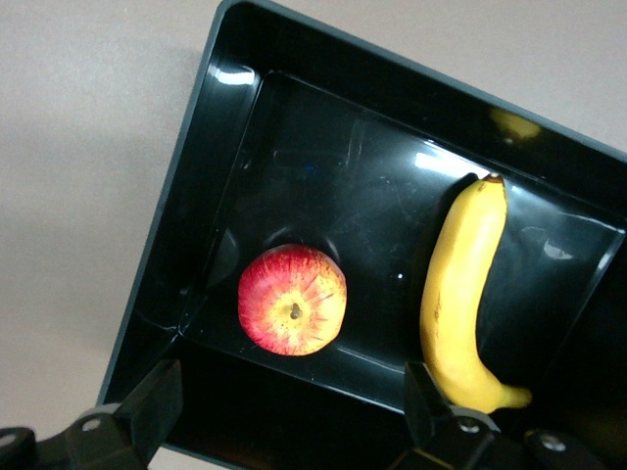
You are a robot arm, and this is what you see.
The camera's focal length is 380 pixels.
Set the gripper width for the apple at pixel (292,288): how wide is it?
6.8 centimetres
